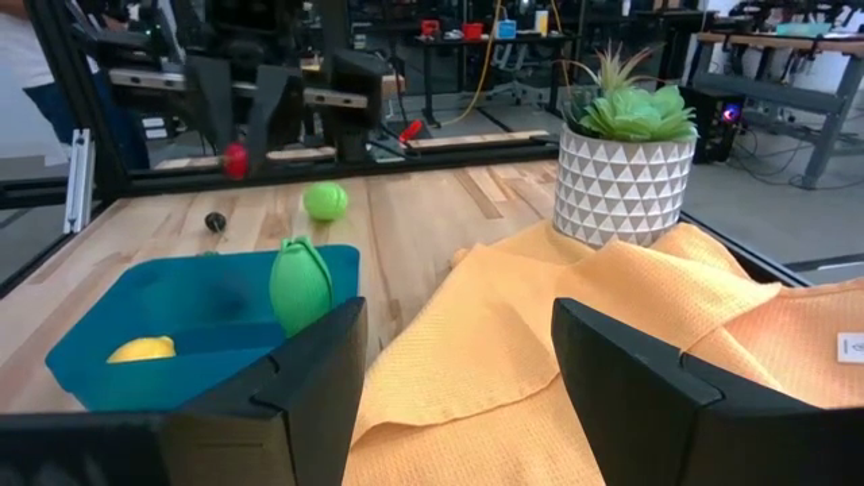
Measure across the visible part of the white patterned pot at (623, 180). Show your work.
Physical span ~ 12.2 cm
Edge pixels: (556, 182), (682, 198)
Span in the image = sqrt((682 - 556)**2 + (198 - 182)**2) = 127 px
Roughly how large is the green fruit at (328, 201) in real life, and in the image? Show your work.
Physical span ~ 5.4 cm
Edge pixels: (304, 201), (347, 201)
Span in the image = 347 - 304 = 43 px
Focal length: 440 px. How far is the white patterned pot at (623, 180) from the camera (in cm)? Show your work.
Distance from the camera = focal length * physical span / span in the image = 440 * 12.2 / 127 = 42.3 cm
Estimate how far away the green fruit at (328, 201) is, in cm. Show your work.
Distance from the camera = focal length * physical span / span in the image = 440 * 5.4 / 43 = 55.3 cm
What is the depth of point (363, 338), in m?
0.101
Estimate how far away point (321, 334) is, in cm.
8.5
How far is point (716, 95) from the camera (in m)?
3.103
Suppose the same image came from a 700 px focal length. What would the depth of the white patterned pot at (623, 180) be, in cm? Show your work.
Distance from the camera = focal length * physical span / span in the image = 700 * 12.2 / 127 = 67.2 cm
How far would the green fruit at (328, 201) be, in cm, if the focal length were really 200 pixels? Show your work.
Distance from the camera = focal length * physical span / span in the image = 200 * 5.4 / 43 = 25.1 cm
